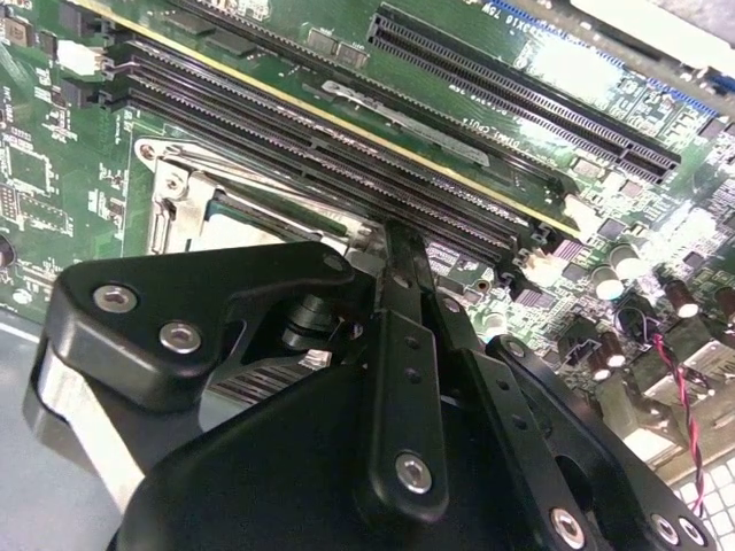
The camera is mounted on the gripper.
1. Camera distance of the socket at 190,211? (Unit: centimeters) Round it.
16 centimeters
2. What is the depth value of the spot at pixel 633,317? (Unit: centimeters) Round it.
15 centimeters
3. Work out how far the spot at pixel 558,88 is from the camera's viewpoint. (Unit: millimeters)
125 millimeters
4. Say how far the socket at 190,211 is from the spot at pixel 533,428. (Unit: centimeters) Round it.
13 centimeters
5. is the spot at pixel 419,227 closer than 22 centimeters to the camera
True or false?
True
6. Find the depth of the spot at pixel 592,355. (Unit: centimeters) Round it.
17 centimeters
